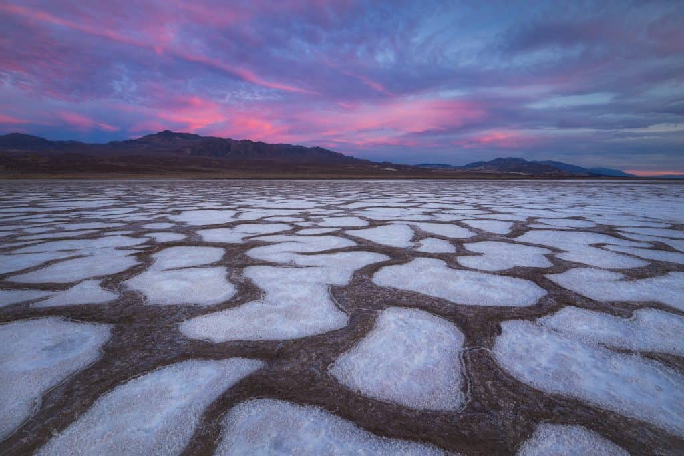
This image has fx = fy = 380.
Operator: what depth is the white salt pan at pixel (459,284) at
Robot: 3193 millimeters
